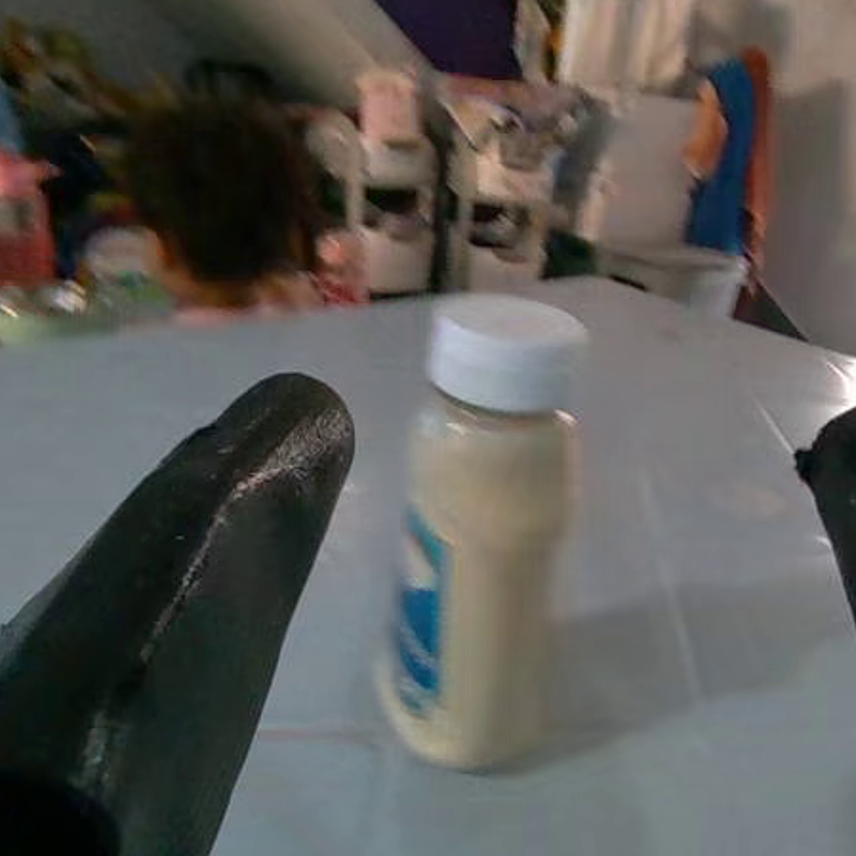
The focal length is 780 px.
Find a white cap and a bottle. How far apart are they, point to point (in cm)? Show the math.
White cap: pixel (504, 351), depth ≈ 18.6 cm
Bottle: pixel (494, 441), depth ≈ 19.5 cm
Offset across the image ≈ 2.2 cm
Depth offset = 19.5 − 18.6 = 0.9 cm
Straight-line distance = √(offset across the image² + depth offset²) = √(2.2² + 0.9²) = 2.4 cm
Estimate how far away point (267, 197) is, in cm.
85.0
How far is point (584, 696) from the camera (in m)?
0.270
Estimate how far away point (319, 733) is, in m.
0.236
